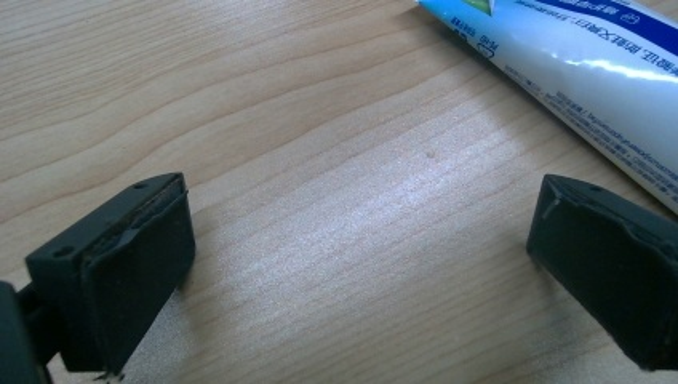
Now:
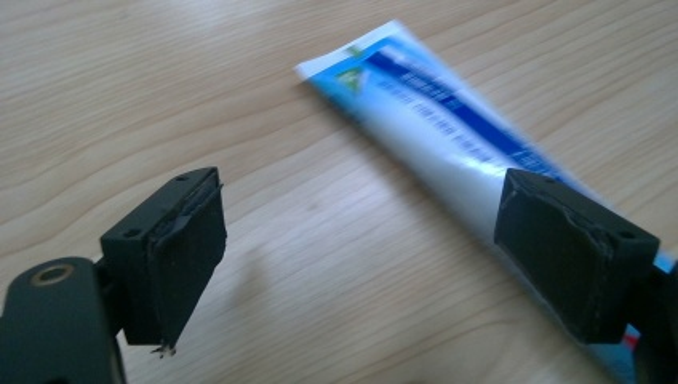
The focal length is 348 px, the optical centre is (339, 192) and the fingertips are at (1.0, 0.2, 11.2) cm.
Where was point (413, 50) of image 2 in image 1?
out of view
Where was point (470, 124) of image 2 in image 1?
[655, 41]
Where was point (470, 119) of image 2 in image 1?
[658, 35]
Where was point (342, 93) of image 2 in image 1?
[467, 14]
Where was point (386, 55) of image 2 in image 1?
out of view
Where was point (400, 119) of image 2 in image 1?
[552, 37]
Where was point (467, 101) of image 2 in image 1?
[646, 15]
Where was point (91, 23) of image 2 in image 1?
out of view
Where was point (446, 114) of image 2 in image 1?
[620, 31]
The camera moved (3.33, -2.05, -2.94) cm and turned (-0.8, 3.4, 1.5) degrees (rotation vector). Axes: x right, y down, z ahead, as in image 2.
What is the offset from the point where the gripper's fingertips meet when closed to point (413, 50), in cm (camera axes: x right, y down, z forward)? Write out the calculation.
In image 1: out of view, so can't triangulate
Depth ~ 15.7 cm
Right of the camera = (x - centre x) * depth / focal length = (413 - 339) * 15.7 / 348 = 3.3 cm
Down from the camera = (y - centre y) * depth / focal length = (50 - 192) * 15.7 / 348 = -6.4 cm
Offset = (right, down, depth) - fingertips = (3.3, -6.4, 15.7) - (1.0, 0.2, 11.2) = (2.3, -6.6, 4.5) cm
Between the fingers? no
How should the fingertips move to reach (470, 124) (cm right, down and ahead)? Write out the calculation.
In image 1: (655, 41)
Lens distortion: small
Corrected for the turn = (655, 41) rotated by (0.8, -3.4, -1.5) degrees = (617, 35)
Shift in x = 617 - 470 = 147 px
Pixels from centre = 617 - 339 = 278 px
Depth = (focal length * move right - pixels from centre * move ahead) / shift = (348 * 3.33 - 278 * (-2.94)) / 147 = (1158.84 - (-817.32)) / 147 = 1976.16 / 147 = 13.4 cm
Right of the camera = (x - centre x) * depth / focal length = (470 - 339) * 13.4 / 348 = 5.0 cm
Down from the camera = (y - centre y) * depth / focal length = (124 - 192) * 13.4 / 348 = -2.6 cm
Offset = (right, down, depth) - fingertips = (5.0, -2.6, 13.4) - (1.0, 0.2, 11.2) = (4.0, -2.8, 2.2) cm
Between the fingers? no
